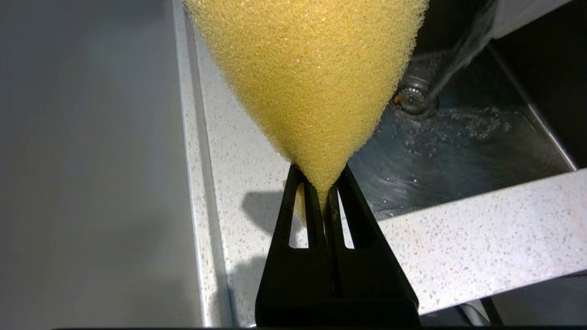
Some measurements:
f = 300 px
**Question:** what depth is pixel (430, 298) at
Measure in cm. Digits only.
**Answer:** 29.3

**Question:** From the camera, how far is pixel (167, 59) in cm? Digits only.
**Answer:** 33.6

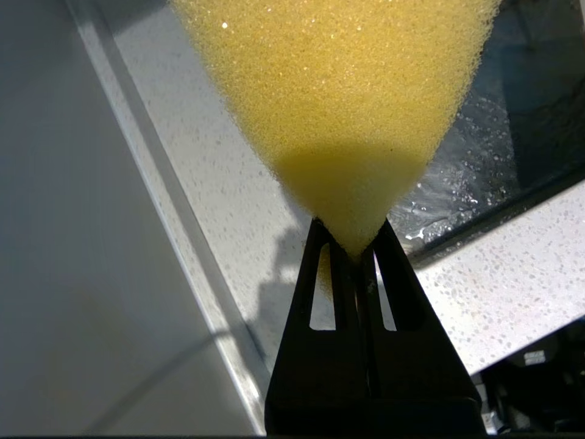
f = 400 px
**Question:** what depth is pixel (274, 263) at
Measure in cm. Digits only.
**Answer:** 37.8

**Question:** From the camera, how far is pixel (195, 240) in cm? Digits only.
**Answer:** 36.7

